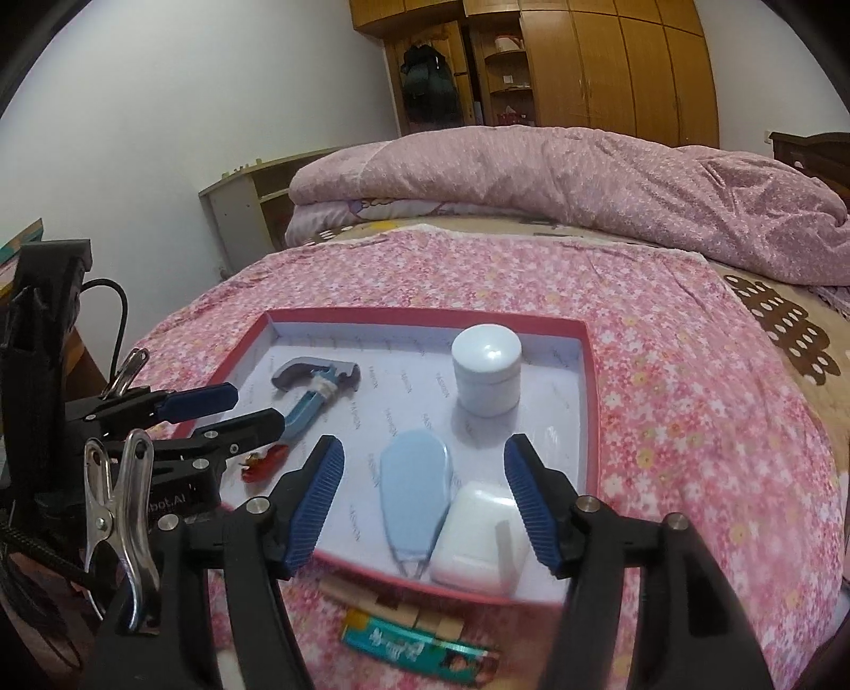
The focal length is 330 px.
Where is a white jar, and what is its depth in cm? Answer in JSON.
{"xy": [488, 351], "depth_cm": 18.1}
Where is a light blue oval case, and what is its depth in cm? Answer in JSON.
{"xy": [414, 463], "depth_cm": 17.4}
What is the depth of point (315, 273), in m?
0.474
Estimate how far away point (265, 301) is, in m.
0.393
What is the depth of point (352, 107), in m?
2.119
